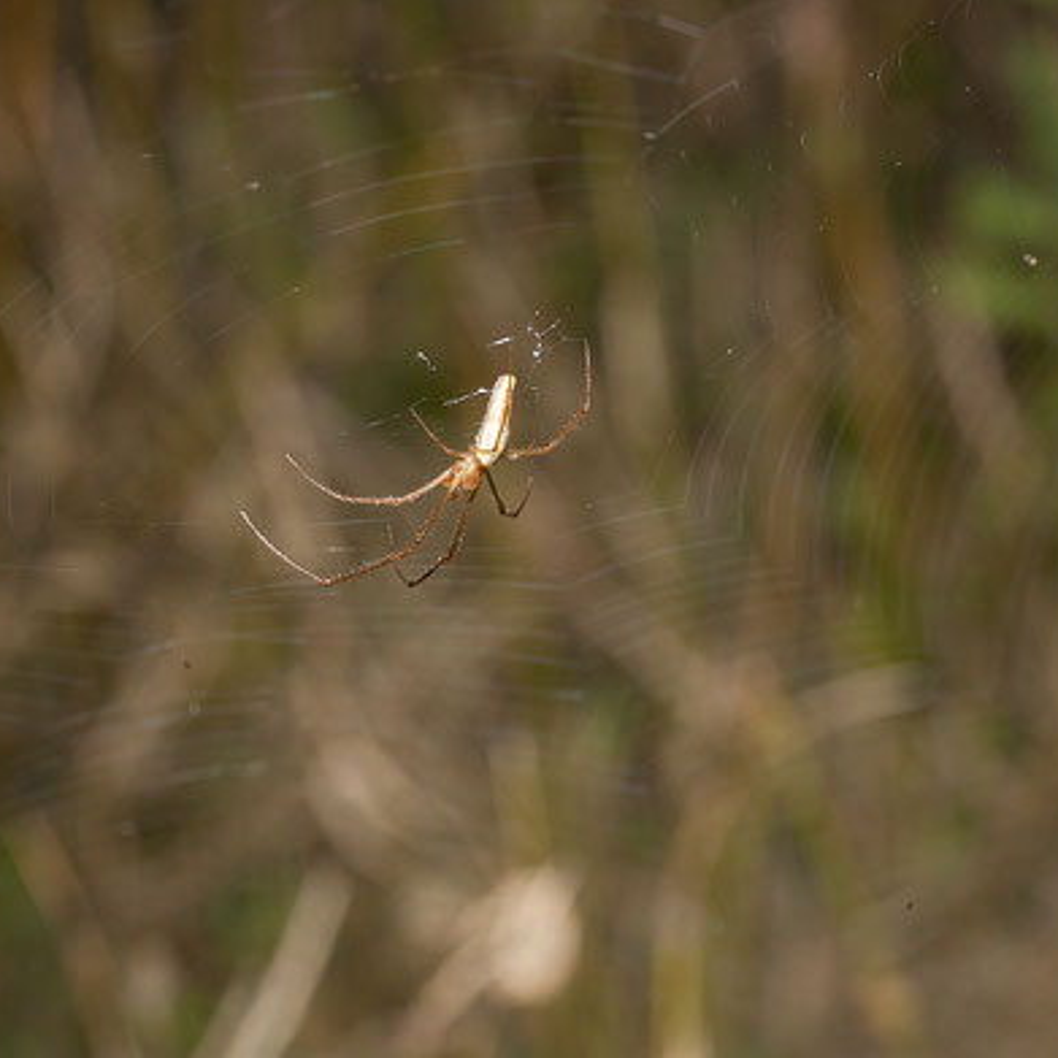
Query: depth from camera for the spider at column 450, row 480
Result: 7.4 inches
